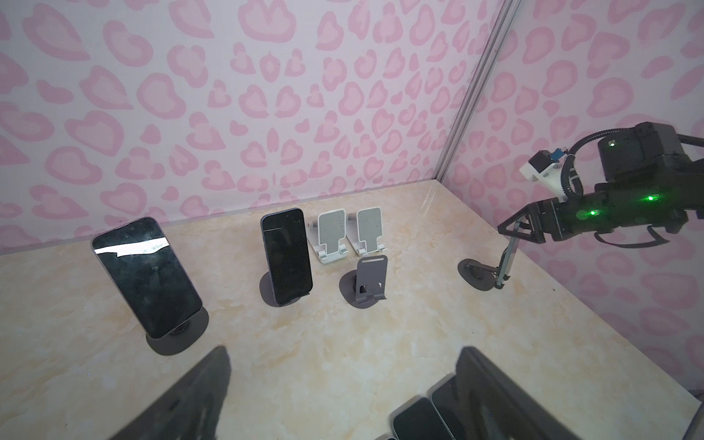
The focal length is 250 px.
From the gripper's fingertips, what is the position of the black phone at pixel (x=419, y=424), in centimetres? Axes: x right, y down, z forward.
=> [10.9, 21.8, 25.4]
